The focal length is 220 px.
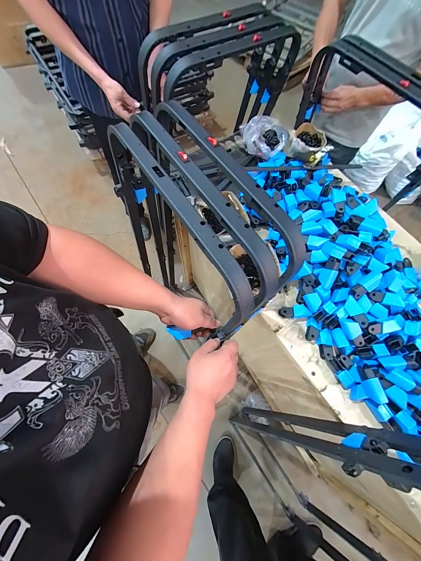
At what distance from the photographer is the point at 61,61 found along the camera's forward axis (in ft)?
2.597

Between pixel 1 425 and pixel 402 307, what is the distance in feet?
2.770

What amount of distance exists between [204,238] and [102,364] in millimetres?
224

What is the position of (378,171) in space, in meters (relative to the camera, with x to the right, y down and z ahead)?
(1.342, -0.873, 1.772)

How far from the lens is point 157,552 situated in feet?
0.759

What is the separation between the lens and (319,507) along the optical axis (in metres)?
1.076

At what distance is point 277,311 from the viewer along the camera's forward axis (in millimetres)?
644

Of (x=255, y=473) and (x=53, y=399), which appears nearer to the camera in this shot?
(x=53, y=399)

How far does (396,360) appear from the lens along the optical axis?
55.8 cm

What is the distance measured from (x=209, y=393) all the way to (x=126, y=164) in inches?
20.98

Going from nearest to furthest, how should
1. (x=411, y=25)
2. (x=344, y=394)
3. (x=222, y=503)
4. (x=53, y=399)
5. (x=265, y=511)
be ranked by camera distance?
1. (x=53, y=399)
2. (x=344, y=394)
3. (x=411, y=25)
4. (x=222, y=503)
5. (x=265, y=511)

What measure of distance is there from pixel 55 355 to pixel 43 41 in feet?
8.745

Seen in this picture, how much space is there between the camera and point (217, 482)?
98.2 cm

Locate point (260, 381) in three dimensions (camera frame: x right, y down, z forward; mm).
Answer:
(263, 536, 1171)

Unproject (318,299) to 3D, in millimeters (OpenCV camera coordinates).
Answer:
(300, 52, 616)

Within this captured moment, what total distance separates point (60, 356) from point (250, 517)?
107.3 centimetres

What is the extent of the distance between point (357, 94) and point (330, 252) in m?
0.692

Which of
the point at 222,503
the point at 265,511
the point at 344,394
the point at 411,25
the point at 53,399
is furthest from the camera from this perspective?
the point at 265,511

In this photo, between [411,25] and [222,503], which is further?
[222,503]

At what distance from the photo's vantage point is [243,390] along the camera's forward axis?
4.057 feet

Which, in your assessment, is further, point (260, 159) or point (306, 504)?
point (306, 504)

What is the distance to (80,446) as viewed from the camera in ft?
0.739

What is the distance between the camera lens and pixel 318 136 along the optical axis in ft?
2.745
